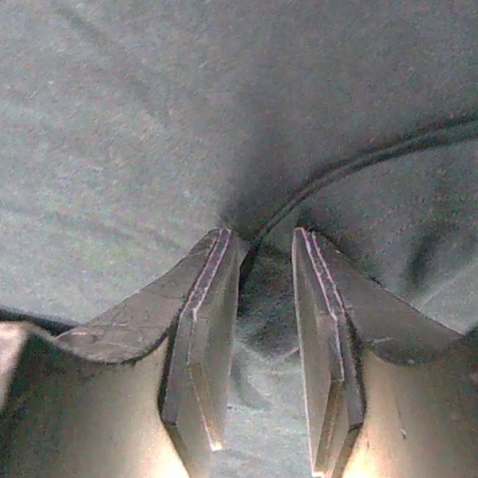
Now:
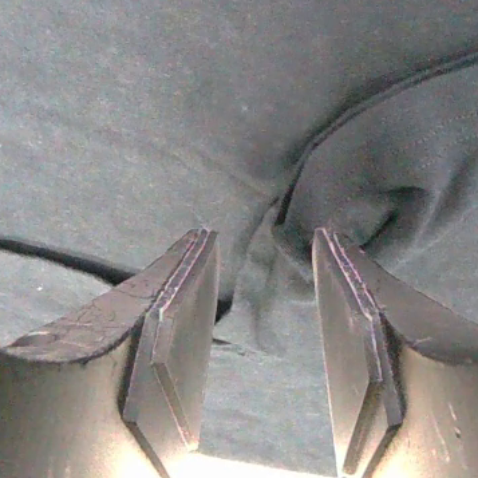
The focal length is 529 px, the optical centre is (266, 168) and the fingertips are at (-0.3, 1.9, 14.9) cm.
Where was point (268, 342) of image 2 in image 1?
[252, 398]
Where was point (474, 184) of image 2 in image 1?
[433, 270]
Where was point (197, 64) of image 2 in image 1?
[130, 156]
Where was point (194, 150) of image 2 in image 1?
[146, 231]
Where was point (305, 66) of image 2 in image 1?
[238, 155]
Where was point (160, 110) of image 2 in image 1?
[102, 197]
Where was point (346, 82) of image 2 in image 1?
[284, 169]
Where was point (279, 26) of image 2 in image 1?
[204, 118]
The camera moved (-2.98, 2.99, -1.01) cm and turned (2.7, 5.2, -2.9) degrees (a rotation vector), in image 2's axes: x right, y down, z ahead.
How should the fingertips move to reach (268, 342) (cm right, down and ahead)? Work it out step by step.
In image 1: (252, 398)
Lens distortion: small
With the camera's turn undone = (252, 398) rotated by (-2.7, -5.2, 2.9) degrees = (190, 428)
Shift in y = 428 − 342 = 86 px
Pixels from centre = 428 − 168 = 260 px
Depth = (focal length × move down − pixels from centre × move ahead) ÷ shift = (529 × 2.99 − 260 × (-1.01)) ÷ 86 = (1581.71 − (-262.6)) ÷ 86 = 1844.31 ÷ 86 = 21.4 cm
Right of the camera = (x − centre x) × depth ÷ focal length = (268 − 266) × 21.4 ÷ 529 = 0.1 cm
Down from the camera = (y − centre y) × depth ÷ focal length = (342 − 168) × 21.4 ÷ 529 = 7.0 cm
Offset = (right, down, depth) − fingertips = (0.1, 7.0, 21.4) − (-0.3, 1.9, 14.9) = (0.4, 5.1, 6.5) cm
Is that point where the fingertips would close? no
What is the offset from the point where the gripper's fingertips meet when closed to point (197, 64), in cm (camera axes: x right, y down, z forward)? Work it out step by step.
In image 1: (130, 156)
Lens distortion: small
With the camera's turn undone = (130, 156) rotated by (-2.7, -5.2, 2.9) degrees = (78, 173)
Shift in x = 78 − 197 = -119 px
Pixels from centre = 78 − 266 = -188 px
Depth = (focal length × move right − pixels from centre × move ahead) ÷ shift = (529 × (-2.98) − (-188) × (-1.01)) ÷ (-119) = (-1576.42 − 189.88) ÷ (-119) = -1766.3 ÷ (-119) = 14.8 cm
Right of the camera = (x − centre x) × depth ÷ focal length = (197 − 266) × 14.8 ÷ 529 = -1.9 cm
Down from the camera = (y − centre y) × depth ÷ focal length = (64 − 168) × 14.8 ÷ 529 = -2.9 cm
Offset = (right, down, depth) − fingertips = (-1.9, -2.9, 14.8) − (-0.3, 1.9, 14.9) = (-1.6, -4.8, -0.1) cm
Is that point where the fingertips would close? no
